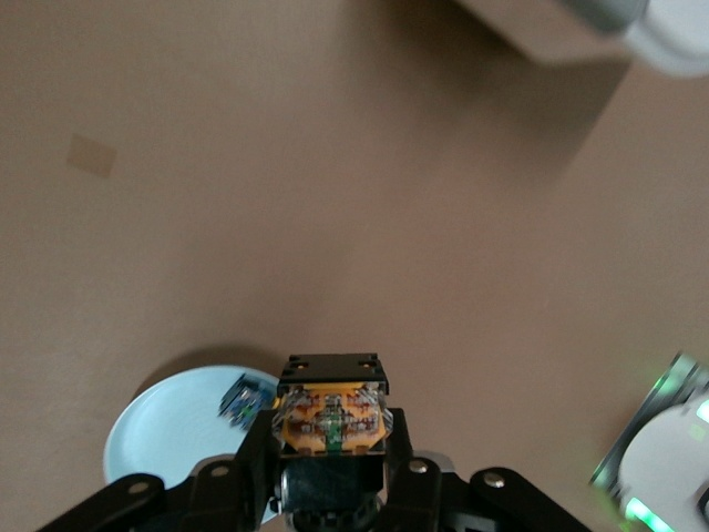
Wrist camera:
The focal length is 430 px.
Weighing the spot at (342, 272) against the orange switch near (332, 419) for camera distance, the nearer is the orange switch near (332, 419).
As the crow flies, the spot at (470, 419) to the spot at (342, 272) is 22.5 centimeters.
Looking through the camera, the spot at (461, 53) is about 35.5 centimeters away.
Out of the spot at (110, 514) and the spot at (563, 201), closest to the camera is the spot at (110, 514).
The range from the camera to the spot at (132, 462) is 38.9 centimeters.
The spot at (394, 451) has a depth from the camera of 12.8 centimeters.
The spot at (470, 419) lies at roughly 46.6 centimeters from the camera.
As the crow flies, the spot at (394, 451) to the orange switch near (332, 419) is 2.1 centimeters.
